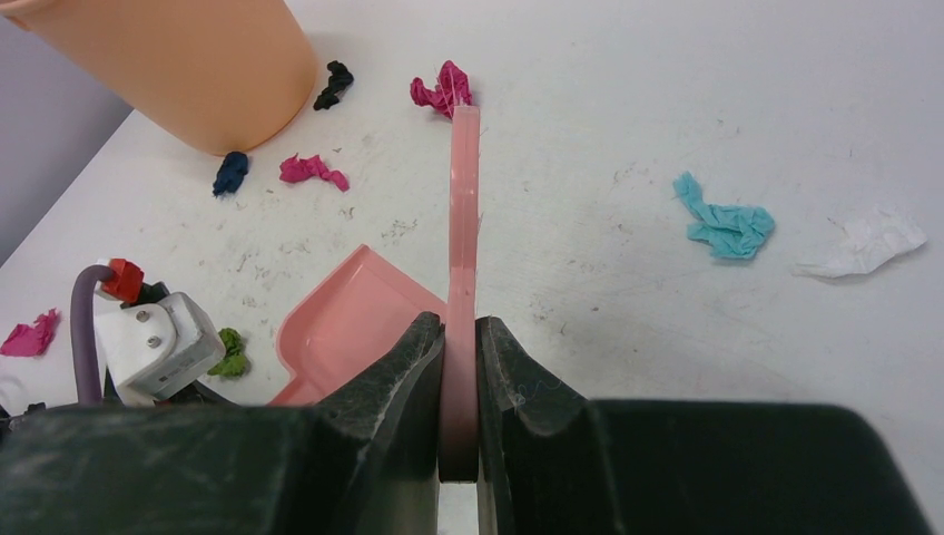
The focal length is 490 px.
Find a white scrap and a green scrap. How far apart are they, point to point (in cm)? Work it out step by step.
White scrap: at (883, 234), depth ~ 32.2 cm
Green scrap: at (237, 359), depth ~ 44.8 cm
Gap across the image ~ 50.7 cm
Depth gap = 44.8 - 32.2 = 12.6 cm
Distance = sqrt(gap across the image**2 + depth gap**2) = sqrt(50.7**2 + 12.6**2) = 52.2 cm
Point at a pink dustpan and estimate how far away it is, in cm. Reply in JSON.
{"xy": [348, 322], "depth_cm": 43.7}
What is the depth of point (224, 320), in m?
0.49
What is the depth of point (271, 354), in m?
0.45
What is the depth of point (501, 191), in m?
0.45
